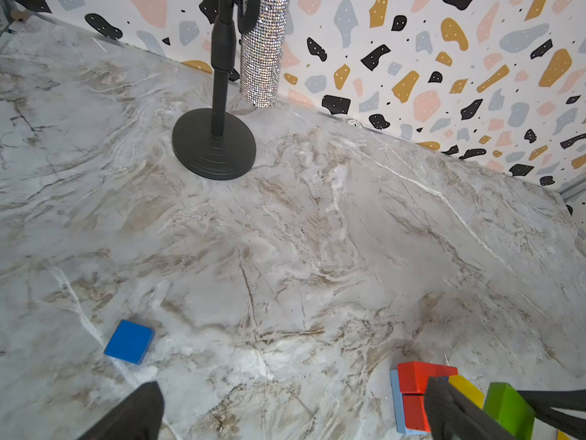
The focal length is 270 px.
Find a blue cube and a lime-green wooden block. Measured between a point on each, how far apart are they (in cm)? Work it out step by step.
Blue cube: pixel (131, 340), depth: about 24.2 cm
Lime-green wooden block: pixel (506, 405), depth: about 19.2 cm
Gap in the image plane: about 30.4 cm
Depth gap = 24.2 - 19.2 = 5.0 cm
Straight-line distance = sqrt(gap in the image plane^2 + depth gap^2) = sqrt(30.4^2 + 5.0^2) = 30.8 cm
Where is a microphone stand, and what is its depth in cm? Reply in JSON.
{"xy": [212, 139], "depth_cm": 36.6}
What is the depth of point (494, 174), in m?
0.61
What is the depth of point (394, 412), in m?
0.31
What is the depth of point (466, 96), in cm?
50.8
